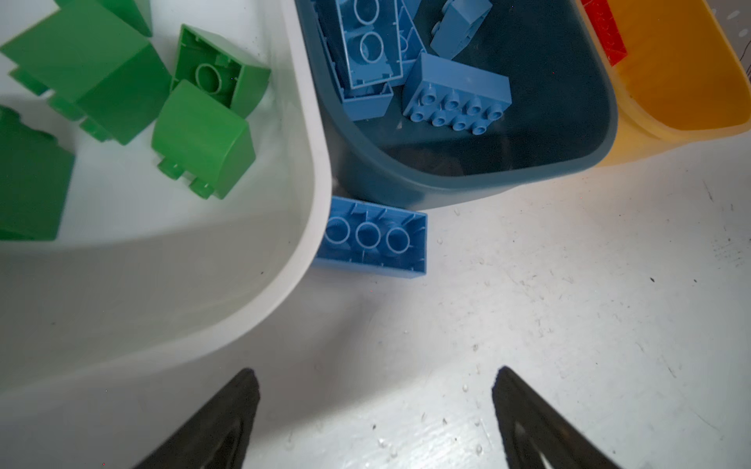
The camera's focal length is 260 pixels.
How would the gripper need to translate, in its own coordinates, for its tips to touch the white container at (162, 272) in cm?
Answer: left 9.7 centimetres, up 1.6 centimetres, forward 4.1 centimetres
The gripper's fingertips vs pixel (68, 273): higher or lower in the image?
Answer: lower
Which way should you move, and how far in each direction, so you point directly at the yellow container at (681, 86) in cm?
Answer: right 26.9 centimetres, up 8.8 centimetres
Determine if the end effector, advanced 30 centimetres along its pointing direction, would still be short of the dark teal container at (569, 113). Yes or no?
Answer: no
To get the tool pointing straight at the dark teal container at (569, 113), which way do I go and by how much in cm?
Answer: right 12.1 centimetres, up 7.5 centimetres
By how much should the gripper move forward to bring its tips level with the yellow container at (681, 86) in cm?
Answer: 18.9 centimetres
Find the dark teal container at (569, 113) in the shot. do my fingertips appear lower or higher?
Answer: lower
